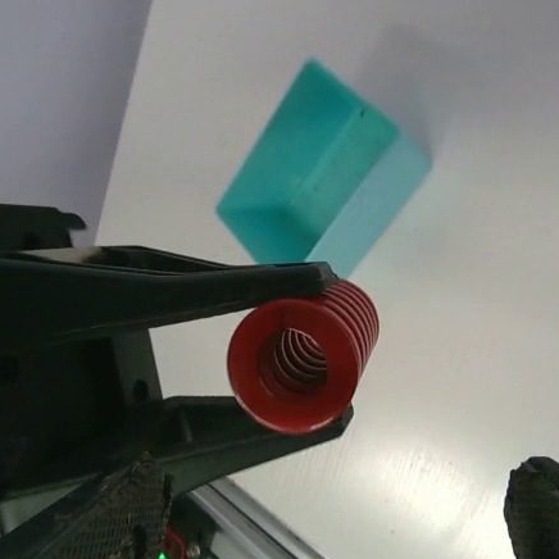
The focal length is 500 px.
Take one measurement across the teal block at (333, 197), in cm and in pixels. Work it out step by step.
True size: about 12.0 cm
Edge pixels: (258, 138), (380, 234)
Apparent size = sqrt((380 - 258)^2 + (234 - 138)^2) = 155 px
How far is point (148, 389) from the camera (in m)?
0.151
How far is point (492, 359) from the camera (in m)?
0.346
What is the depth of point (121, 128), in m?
0.608
